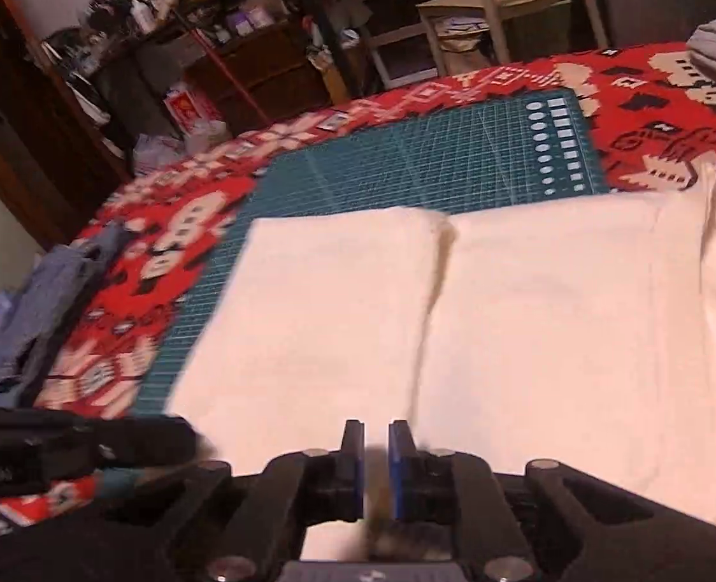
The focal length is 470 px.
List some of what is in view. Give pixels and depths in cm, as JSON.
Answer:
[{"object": "blue garment", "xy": [46, 304], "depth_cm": 40.5}, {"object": "mat", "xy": [422, 164], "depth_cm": 34.6}, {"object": "white garment", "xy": [547, 330], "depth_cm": 18.3}]

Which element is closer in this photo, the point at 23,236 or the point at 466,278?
the point at 466,278

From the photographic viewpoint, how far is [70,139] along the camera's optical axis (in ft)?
6.742

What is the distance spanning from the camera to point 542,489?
0.072 metres

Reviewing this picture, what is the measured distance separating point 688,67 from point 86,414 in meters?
0.581

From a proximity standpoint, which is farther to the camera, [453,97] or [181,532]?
[453,97]

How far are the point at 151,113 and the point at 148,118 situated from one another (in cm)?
3.8

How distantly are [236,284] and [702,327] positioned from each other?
0.250 m

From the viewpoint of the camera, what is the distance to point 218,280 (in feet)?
1.131

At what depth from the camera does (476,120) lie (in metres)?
0.366

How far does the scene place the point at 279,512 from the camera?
0.221ft

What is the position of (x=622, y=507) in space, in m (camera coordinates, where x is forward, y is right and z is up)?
(0.064, 0.045, -0.036)

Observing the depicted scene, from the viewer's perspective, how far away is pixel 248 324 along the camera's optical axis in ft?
0.841

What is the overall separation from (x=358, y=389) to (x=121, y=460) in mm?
104

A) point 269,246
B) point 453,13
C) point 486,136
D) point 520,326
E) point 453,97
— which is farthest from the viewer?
point 453,13

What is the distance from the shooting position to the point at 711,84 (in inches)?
11.12

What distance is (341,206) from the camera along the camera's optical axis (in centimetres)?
34.6

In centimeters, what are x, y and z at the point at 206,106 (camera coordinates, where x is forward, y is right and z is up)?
(189.4, -66.5, 81.3)
